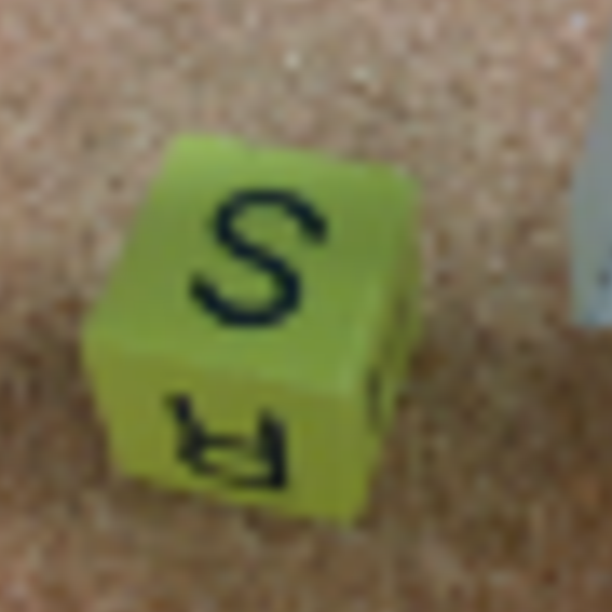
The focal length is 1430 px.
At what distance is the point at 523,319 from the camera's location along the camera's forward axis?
0.21m

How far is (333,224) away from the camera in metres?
0.18

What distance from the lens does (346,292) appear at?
17.1 cm

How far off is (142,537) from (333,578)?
26 millimetres

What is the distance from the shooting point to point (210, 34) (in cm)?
24.8

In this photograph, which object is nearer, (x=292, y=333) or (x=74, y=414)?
(x=292, y=333)

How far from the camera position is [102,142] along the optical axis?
234 mm

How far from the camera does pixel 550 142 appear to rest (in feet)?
0.76

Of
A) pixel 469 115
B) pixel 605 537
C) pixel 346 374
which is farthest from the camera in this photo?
pixel 469 115

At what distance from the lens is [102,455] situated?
0.655 ft

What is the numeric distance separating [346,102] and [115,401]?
0.08 metres

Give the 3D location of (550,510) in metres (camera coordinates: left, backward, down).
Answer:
(-0.032, -0.192, 0.027)

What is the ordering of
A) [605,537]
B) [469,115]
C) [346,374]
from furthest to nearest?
[469,115]
[605,537]
[346,374]

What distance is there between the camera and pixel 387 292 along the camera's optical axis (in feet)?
0.57

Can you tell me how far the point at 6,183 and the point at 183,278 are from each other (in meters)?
0.07

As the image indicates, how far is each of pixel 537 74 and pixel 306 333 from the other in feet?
0.30

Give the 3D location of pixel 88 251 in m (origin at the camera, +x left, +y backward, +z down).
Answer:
(0.034, -0.221, -0.008)

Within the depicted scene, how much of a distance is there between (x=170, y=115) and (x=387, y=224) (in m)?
0.07

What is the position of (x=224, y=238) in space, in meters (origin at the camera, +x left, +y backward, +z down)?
(0.010, -0.177, -0.008)

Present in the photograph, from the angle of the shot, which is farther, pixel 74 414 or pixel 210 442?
pixel 74 414

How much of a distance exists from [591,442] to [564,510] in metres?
0.01

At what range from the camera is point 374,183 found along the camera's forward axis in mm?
181
